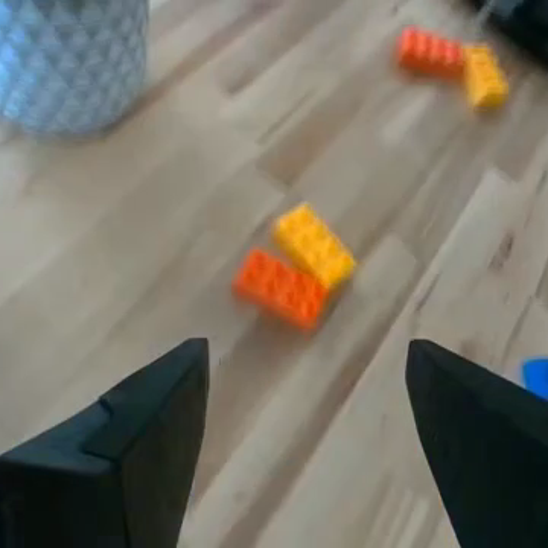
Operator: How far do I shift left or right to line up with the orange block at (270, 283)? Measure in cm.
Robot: Roughly 1.2 cm to the left.
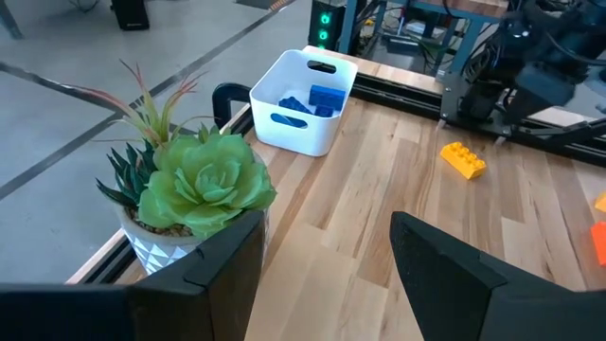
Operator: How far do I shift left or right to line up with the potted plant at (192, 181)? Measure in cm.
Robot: Roughly 9.4 cm to the left.
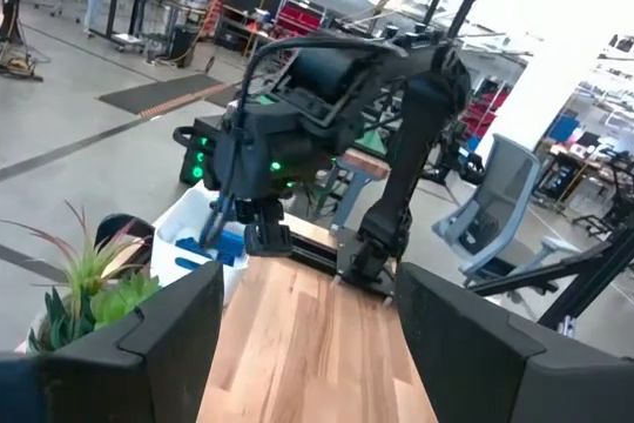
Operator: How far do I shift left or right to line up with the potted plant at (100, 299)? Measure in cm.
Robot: Roughly 14.9 cm to the left.
